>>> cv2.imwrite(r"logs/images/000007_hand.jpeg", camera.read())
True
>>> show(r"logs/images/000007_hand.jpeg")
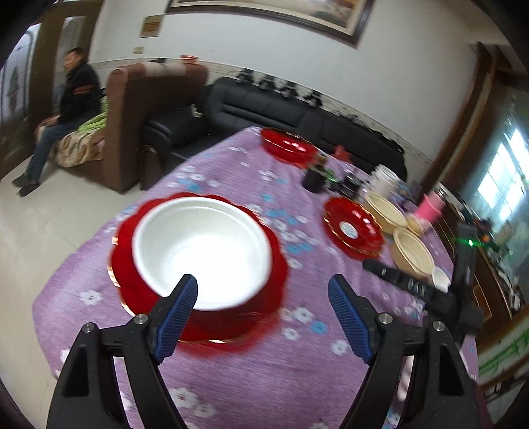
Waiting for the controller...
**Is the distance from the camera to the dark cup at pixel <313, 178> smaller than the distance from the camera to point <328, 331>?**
no

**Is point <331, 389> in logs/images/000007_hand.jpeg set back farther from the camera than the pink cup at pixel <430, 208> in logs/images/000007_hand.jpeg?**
no

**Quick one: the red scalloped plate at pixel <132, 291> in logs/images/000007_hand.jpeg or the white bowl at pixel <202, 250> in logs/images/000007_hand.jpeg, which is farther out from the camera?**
the white bowl

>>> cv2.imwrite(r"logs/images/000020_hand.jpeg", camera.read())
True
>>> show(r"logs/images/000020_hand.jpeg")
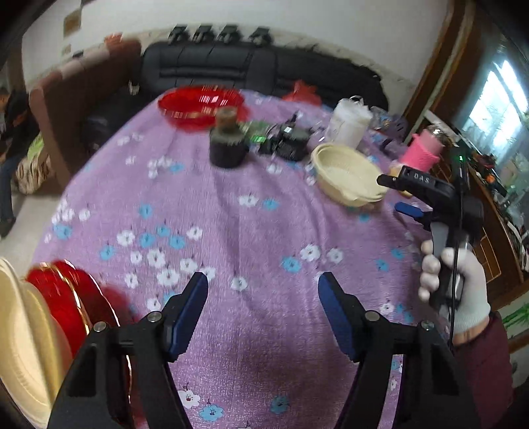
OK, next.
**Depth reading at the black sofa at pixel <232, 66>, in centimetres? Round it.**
100 centimeters

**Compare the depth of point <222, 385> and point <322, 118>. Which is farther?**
point <322, 118>

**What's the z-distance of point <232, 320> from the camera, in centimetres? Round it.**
20 centimeters

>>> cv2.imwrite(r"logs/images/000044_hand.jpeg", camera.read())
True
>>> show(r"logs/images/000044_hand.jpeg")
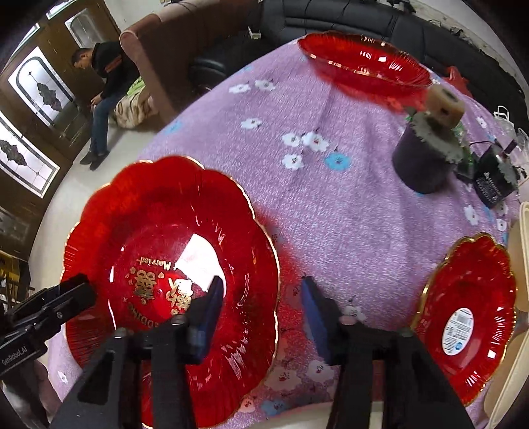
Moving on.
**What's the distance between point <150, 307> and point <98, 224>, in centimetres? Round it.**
9 centimeters

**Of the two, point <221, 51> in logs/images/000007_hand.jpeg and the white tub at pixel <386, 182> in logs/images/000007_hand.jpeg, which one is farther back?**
point <221, 51> in logs/images/000007_hand.jpeg

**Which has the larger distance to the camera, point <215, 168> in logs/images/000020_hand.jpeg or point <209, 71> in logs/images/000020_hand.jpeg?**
point <209, 71> in logs/images/000020_hand.jpeg

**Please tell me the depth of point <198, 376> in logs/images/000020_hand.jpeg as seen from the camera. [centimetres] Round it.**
15 centimeters

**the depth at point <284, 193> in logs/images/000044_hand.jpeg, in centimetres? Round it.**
16 centimeters

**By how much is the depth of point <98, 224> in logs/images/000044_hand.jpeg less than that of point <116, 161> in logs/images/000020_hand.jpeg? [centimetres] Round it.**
14 centimeters

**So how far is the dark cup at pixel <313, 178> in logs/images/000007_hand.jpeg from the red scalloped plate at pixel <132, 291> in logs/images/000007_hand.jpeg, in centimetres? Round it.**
44 centimeters

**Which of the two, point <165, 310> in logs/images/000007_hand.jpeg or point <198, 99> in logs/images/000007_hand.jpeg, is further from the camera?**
point <198, 99> in logs/images/000007_hand.jpeg

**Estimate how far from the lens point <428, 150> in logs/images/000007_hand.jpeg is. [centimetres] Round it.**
142 centimeters

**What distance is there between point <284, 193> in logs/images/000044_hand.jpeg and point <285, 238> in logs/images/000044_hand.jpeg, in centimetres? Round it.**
4 centimeters

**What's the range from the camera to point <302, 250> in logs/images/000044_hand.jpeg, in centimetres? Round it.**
14 centimeters

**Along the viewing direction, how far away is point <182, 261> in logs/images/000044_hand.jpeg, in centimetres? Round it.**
15 centimeters

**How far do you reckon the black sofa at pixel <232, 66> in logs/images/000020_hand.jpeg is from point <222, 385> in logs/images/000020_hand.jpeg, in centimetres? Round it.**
145 centimeters

